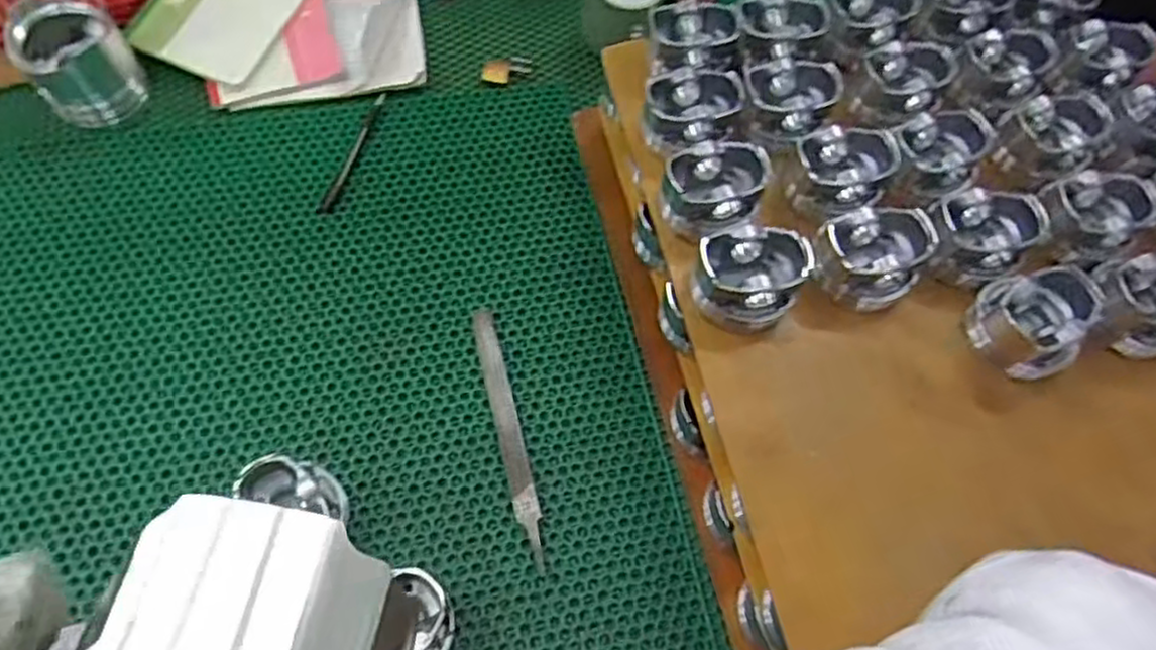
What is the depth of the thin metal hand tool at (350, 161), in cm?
74.7
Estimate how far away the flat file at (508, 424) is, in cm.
63.1
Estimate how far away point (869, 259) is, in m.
0.55
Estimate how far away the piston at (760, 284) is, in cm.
56.1
